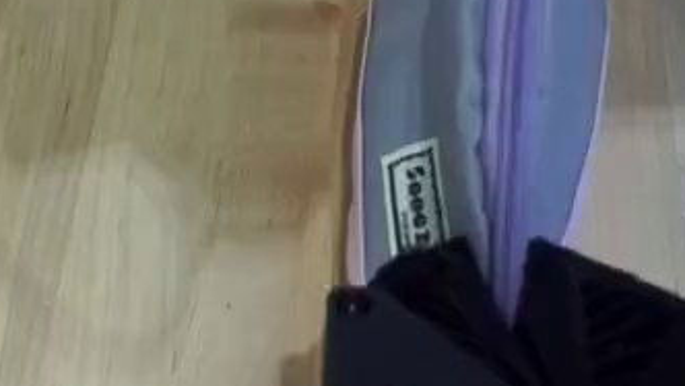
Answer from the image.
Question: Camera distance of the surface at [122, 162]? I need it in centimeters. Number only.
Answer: 27.8

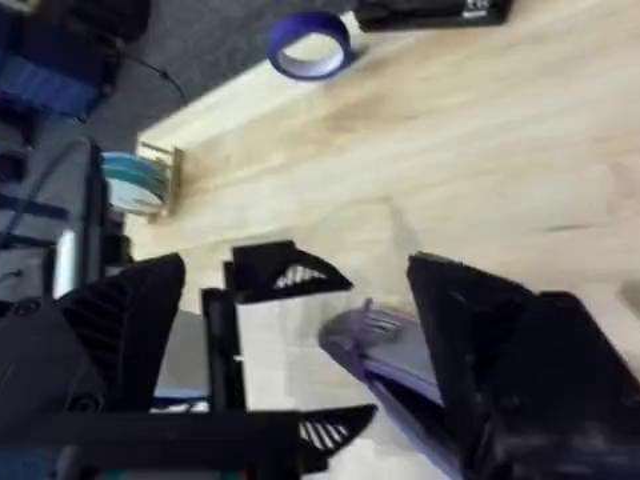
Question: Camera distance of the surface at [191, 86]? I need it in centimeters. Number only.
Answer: 292.6

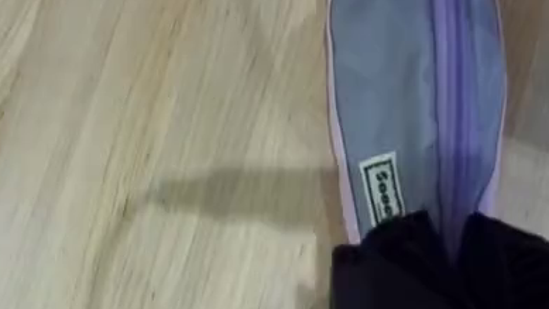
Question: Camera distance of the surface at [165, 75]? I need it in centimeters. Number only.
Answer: 29.6

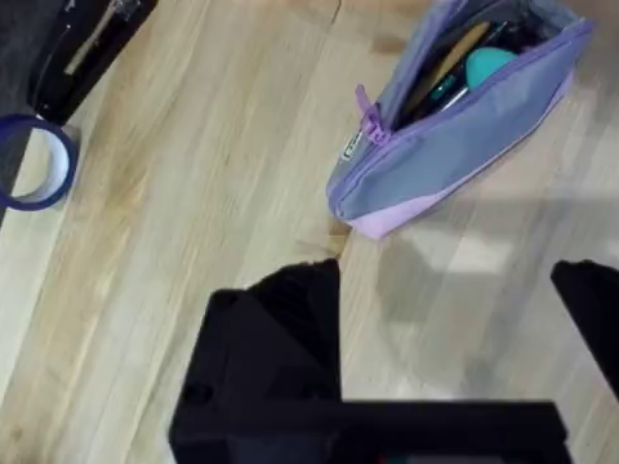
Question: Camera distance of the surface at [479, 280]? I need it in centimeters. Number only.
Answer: 37.7

